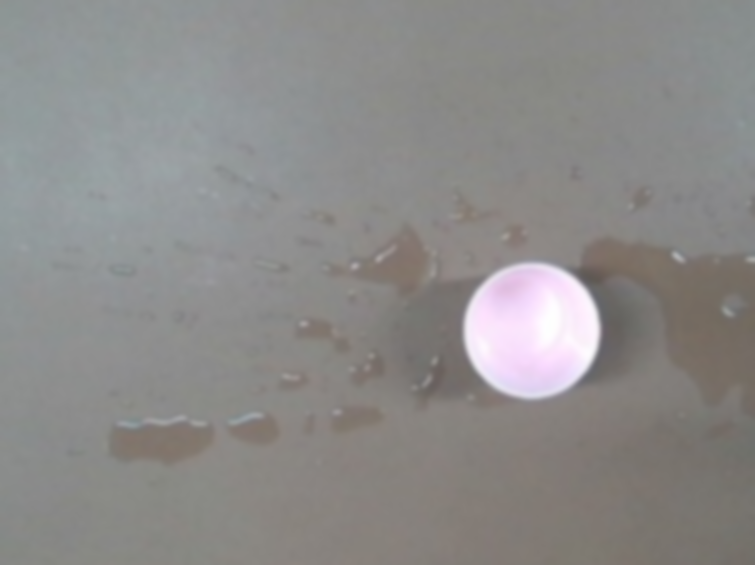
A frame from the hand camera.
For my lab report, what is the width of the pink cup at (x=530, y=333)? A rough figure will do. 8cm
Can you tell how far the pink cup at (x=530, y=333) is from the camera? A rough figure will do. 57cm
